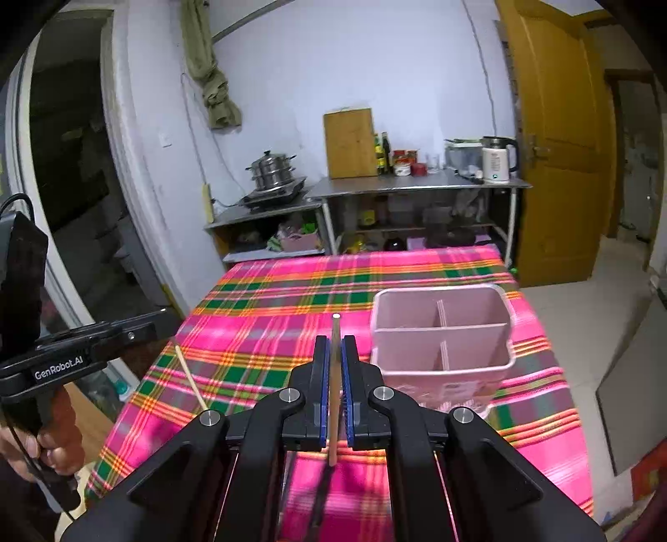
<question>Is the separation between the point at 347,252 and the camera under 0.67 meters? True or false?</question>
<answer>False.</answer>
<question>Guess how far the point at 398,169 is from the lens. In metres, please. Digits only.</question>
<answer>1.38</answer>
<question>If I'm looking through this camera, how far away is the point at 252,168? In metres, please. Digits only.</question>
<answer>1.35</answer>
<question>Report the depth value at the point at 208,348. In metres, please. Digits only.</question>
<answer>0.46</answer>
<question>Is it the point at 336,265 or the point at 550,294 that's farther from the camera?</question>
<answer>point at 550,294</answer>
<question>does the point at 458,111 exceed 0.83 meters in distance from the camera
True or false?</question>
<answer>True.</answer>
